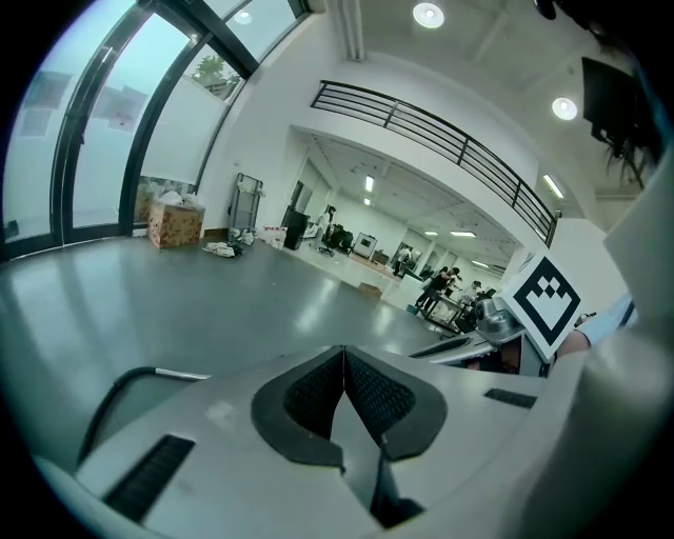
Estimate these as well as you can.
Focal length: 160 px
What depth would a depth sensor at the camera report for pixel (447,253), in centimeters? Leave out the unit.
580
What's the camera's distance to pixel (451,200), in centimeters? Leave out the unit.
292
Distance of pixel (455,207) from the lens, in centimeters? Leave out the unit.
305
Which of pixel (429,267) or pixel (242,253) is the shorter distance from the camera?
pixel (242,253)
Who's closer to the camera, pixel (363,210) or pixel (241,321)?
pixel (241,321)
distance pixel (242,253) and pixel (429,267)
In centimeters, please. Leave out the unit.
650
